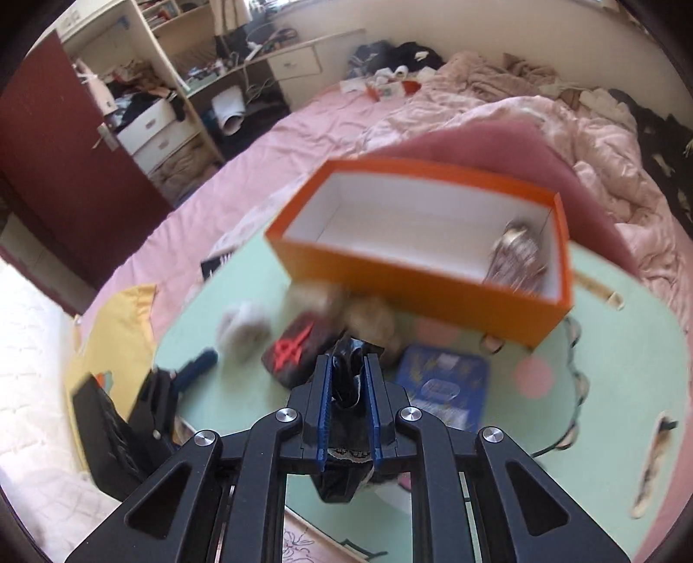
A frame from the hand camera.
(1) How much distance lies between the blue tin at (442, 386) and the point at (257, 75), point to point in meters? Return JSON.
Solution: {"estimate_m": 1.900}
(2) Please compute the straight-line distance between the point at (342, 133) and the point at (355, 396). [meters] Return JSON.
Solution: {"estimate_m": 0.843}
(3) distance camera the blue tin at (442, 386)
[meters] Return JSON.
Solution: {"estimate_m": 0.159}
(4) Is the point at (238, 386) located more distant from the camera compared to the point at (318, 143)? Return JSON.
Solution: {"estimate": false}
(5) please estimate depth for the point at (342, 133)
[meters] Return JSON.
Solution: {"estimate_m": 0.744}
(6) The point at (310, 346) is it farther from camera than the point at (257, 75)? Return JSON.
Solution: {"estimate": false}
(7) How far does the point at (355, 396) lie from the point of view of this shot in meters? Return JSON.
Solution: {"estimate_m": 0.112}
(8) What's the straight distance from the point at (318, 143) over to the point at (238, 386) in meters? Return JSON.
Solution: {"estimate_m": 0.773}
